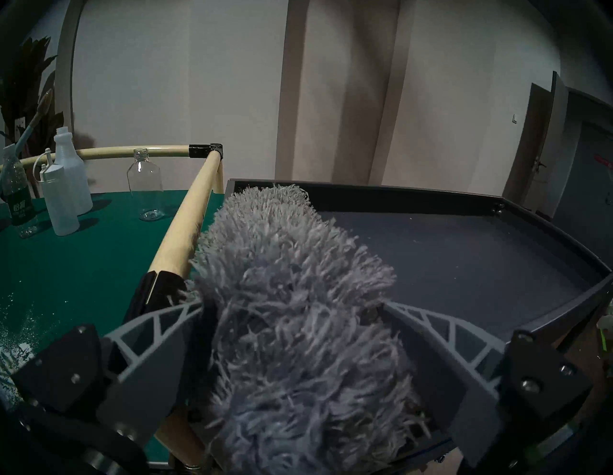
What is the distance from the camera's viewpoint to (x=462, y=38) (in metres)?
1.286

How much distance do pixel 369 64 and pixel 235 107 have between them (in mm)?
979

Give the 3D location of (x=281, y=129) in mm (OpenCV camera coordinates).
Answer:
(-148, -722, 1532)

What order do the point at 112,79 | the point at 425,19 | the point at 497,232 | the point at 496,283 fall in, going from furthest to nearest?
the point at 425,19
the point at 112,79
the point at 497,232
the point at 496,283

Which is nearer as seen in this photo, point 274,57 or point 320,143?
point 274,57

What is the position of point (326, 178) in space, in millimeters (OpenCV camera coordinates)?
(183, -447, 1784)

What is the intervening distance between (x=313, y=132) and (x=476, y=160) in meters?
1.470

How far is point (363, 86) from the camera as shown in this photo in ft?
4.990

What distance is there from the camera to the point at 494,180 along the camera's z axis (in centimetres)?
228.5

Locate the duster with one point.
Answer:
(291, 298)

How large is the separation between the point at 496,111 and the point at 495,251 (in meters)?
2.464

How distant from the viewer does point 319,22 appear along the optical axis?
1.264 metres

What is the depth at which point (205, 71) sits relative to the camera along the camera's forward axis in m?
1.100

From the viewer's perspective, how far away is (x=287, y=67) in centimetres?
135.6

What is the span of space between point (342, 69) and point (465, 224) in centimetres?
145.2

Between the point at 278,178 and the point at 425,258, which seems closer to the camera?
the point at 425,258

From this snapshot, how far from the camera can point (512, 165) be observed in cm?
226.8

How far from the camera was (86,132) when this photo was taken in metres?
1.182
